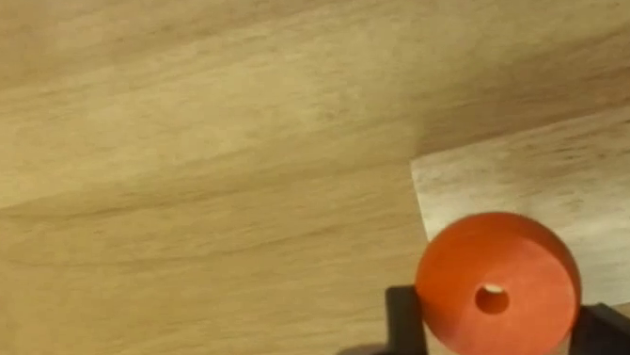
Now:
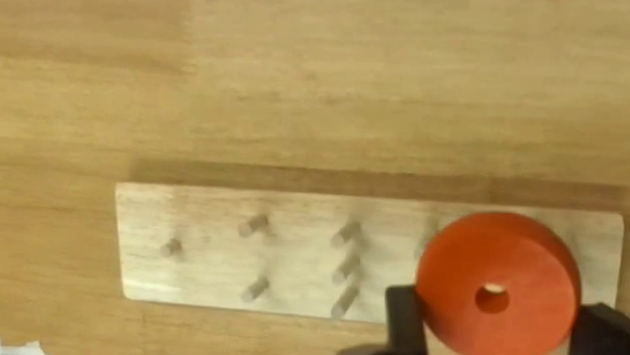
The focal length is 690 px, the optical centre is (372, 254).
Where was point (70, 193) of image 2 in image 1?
[332, 205]
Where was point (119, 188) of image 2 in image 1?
[417, 168]
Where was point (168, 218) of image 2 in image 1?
[503, 191]
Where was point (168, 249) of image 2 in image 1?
hidden
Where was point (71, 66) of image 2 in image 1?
[299, 17]
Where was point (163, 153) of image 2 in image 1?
[462, 101]
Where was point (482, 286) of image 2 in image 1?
moved
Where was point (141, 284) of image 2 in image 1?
hidden
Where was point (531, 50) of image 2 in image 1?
out of view
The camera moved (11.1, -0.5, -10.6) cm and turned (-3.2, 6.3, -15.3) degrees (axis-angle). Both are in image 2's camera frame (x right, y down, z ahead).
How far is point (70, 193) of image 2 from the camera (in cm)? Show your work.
In image 1: (332, 205)
Lens distortion: small
Without the rotation = (332, 205) rotated by (3.2, -6.3, 15.3) degrees = (275, 147)
Disparity in x = 275 - 70 = 205 px
Pixels from centre = 275 - 372 = -97 px
Depth = (focal length * move right - pixels from centre * move ahead) / disparity = (690 * 11.1 - (-97) * (-10.6)) / 205 = (7659 - 1028.2) / 205 = 6630.8 / 205 = 32.3 cm
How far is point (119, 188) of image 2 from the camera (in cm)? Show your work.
In image 1: (417, 168)
Lens distortion: small
Without the rotation = (417, 168) rotated by (3.2, -6.3, 15.3) degrees = (368, 134)
Disparity in x = 368 - 119 = 249 px
Pixels from centre = 368 - 372 = -4 px
Depth = (focal length * move right - pixels from centre * move ahead) / disparity = (690 * 11.1 - (-4) * (-10.6)) / 249 = (7659 - 42.4) / 249 = 7616.6 / 249 = 30.6 cm
